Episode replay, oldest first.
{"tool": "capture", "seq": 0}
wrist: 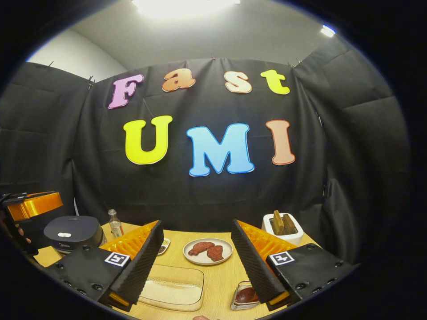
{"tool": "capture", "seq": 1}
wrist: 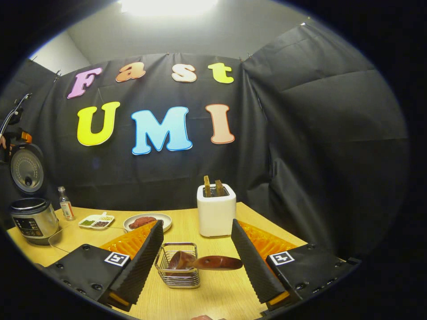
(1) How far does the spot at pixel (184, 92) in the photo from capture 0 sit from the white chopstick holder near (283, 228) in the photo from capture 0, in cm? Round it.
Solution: about 94 cm
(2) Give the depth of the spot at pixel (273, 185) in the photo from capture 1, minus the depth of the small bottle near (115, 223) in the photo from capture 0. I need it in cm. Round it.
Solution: 33 cm
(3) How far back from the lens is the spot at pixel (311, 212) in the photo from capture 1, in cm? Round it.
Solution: about 56 cm
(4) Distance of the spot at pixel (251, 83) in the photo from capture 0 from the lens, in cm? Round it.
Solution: about 84 cm
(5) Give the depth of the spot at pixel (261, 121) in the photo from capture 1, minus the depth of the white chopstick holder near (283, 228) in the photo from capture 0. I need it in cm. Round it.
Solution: 55 cm
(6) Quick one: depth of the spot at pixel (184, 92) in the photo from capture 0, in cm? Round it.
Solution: about 79 cm
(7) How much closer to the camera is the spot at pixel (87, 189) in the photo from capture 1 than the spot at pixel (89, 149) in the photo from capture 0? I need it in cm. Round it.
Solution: 10 cm
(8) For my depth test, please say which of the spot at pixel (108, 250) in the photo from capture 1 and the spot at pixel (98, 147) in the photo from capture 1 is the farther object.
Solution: the spot at pixel (98, 147) in the photo from capture 1
